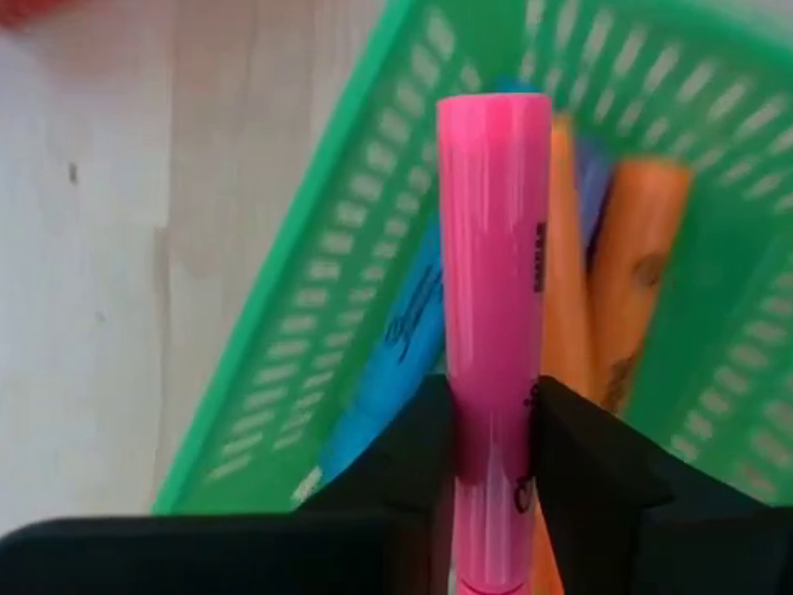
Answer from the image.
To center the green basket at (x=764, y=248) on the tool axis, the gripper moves 7.6 cm right and 2.1 cm up.
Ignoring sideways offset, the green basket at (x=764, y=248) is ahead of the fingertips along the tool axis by 4.1 cm.
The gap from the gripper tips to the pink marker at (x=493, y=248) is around 3.8 cm.
